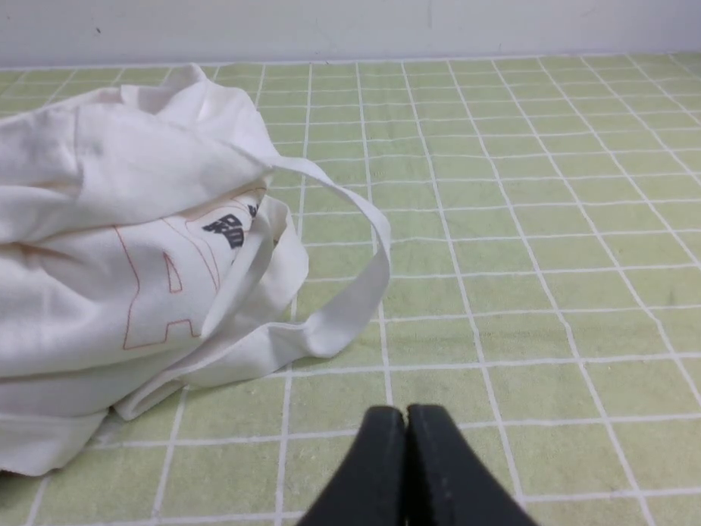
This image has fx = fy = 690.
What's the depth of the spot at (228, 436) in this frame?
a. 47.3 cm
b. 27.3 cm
b. 27.3 cm
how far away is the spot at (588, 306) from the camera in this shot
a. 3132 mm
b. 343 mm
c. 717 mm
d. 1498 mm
b. 343 mm
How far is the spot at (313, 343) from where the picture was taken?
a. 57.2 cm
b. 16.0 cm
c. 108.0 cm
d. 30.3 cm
d. 30.3 cm
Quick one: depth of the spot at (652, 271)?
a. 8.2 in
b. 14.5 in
b. 14.5 in
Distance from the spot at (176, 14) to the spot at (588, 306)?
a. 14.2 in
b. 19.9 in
b. 19.9 in
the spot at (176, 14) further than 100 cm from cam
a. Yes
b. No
b. No
